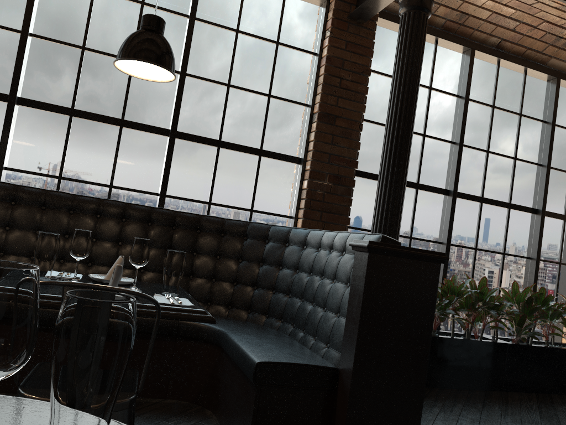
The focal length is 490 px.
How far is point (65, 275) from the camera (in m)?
2.405
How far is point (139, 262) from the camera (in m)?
2.248
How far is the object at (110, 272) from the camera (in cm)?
249.3
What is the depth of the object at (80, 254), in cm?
223.9
